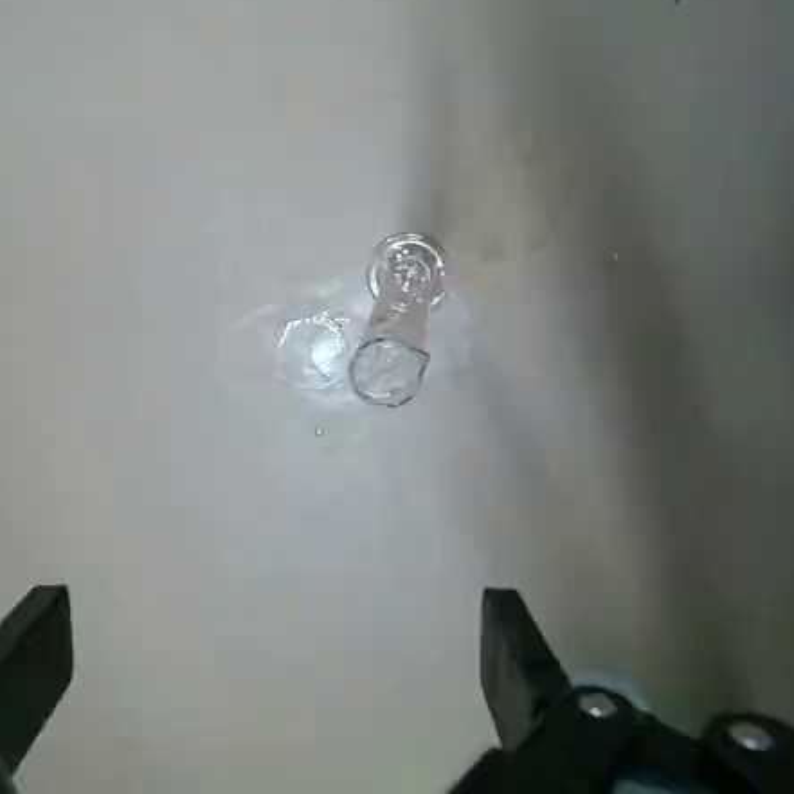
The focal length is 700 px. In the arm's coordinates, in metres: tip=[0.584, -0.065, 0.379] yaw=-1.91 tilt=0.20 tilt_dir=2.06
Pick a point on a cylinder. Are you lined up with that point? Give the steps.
Cylinder: pixel (397, 317)
Spot straight below the gripper: (384, 303)
Gap right in the image ≈ 0.009 m
Gap up in the image ≈ -0.012 m
Image right, in the arm's axes = (cos(yaw), sin(yaw)) = (cos(-1.91), sin(-1.91)) = (-0.333, -0.943)
Image up, in the arm's axes = (-sin(yaw), cos(yaw)) = (0.943, -0.333)
Move = gap right · image right + gap up · image up = 0.009 · (-0.333, -0.943) + (-0.012) · (0.943, -0.333) = (-0.014, -0.004) m
Goal = tip + move = (0.584, -0.065) + (-0.014, -0.004) = (0.570, -0.069) m
Length of the move = √((-0.014)² + (-0.004)²) = 0.015 m
Lined up (within 0.02 m)? 0.015 < 0.02, so yes
